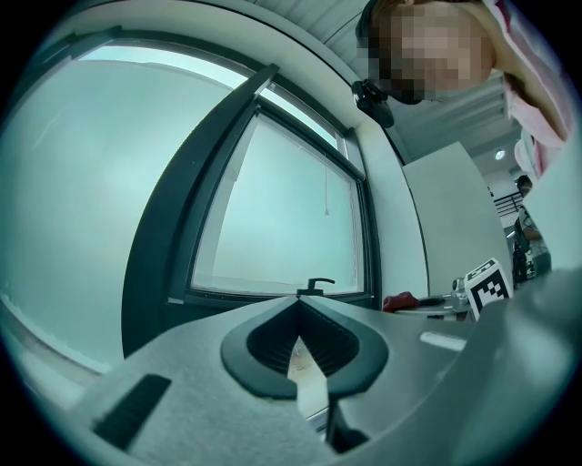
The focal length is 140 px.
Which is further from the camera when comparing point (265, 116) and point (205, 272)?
point (265, 116)

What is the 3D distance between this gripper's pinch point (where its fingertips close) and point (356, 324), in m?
0.05

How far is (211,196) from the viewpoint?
312mm

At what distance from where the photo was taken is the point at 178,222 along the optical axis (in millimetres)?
229

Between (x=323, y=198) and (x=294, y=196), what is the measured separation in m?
0.20

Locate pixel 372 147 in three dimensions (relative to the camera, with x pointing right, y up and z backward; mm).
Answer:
(645, 687, -932)

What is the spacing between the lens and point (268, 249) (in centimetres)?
45.5

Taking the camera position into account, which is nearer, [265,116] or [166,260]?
[166,260]

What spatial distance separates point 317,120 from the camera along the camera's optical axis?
101.8 centimetres

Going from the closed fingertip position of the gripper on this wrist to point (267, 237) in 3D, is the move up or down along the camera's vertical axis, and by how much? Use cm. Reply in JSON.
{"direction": "up", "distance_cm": 3.5}

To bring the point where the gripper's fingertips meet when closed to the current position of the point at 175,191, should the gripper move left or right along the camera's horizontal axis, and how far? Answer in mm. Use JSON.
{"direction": "left", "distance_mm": 253}

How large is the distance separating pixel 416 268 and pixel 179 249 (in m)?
0.94

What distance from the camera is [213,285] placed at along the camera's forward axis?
32.9cm

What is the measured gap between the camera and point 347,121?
42.44 inches

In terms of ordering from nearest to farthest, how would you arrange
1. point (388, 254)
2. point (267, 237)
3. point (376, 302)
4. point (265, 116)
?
point (267, 237) → point (265, 116) → point (376, 302) → point (388, 254)

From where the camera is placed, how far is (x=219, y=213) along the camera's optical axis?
1.255 ft

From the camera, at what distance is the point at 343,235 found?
73.8 cm

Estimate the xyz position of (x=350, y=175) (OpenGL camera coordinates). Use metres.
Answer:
(0.377, 0.375, -0.833)

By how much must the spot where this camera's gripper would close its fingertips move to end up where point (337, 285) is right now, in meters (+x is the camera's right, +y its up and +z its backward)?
(0.206, -0.205, -0.511)

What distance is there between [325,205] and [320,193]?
0.07 metres

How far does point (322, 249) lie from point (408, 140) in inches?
73.76

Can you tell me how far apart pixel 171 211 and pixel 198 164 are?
13.0 centimetres

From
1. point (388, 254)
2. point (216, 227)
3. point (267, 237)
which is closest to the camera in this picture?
point (216, 227)

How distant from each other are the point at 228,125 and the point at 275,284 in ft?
1.74

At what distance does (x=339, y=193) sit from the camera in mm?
815

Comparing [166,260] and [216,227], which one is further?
[216,227]

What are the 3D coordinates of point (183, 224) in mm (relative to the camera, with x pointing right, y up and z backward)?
(-235, 16, -247)
